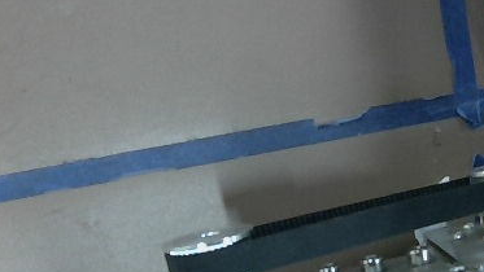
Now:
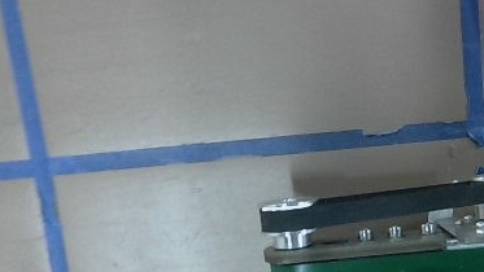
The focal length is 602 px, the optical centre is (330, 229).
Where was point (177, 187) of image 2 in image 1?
[62, 223]
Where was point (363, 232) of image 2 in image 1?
[326, 271]
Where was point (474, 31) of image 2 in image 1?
out of view
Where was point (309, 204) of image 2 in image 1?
[239, 238]
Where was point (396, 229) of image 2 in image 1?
[373, 262]
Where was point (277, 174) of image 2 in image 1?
[200, 191]
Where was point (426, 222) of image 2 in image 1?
[415, 245]
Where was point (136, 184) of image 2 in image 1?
[5, 225]
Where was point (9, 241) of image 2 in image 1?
out of view
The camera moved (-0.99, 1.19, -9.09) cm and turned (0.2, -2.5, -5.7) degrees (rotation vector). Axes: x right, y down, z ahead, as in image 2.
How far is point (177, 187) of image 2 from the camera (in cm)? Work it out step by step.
In image 1: (62, 223)
Lens distortion: small
Corrected for the turn = (62, 223) rotated by (-0.2, 2.5, 5.7) degrees = (95, 200)
Shift in x = 95 - 177 = -82 px
Pixels from centre = 95 - 330 = -235 px
Depth = (focal length * move right - pixels from centre * move ahead) / shift = (602 * (-0.99) - (-235) * (-9.09)) / (-82) = (-595.98 - 2136.15) / (-82) = -2732.13 / (-82) = 33.3 cm
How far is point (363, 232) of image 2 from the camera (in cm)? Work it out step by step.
In image 1: (326, 271)
Lens distortion: small
Corrected for the turn = (326, 271) rotated by (-0.2, 2.5, 5.7) degrees = (348, 274)
Shift in y = 274 - 232 = 42 px
Pixels from centre = 274 - 229 = 45 px
Depth = (focal length * move down - pixels from centre * move ahead) / shift = (602 * 1.19 - 45 * (-9.09)) / 42 = (716.38 - (-409.05)) / 42 = 1125.43 / 42 = 26.8 cm
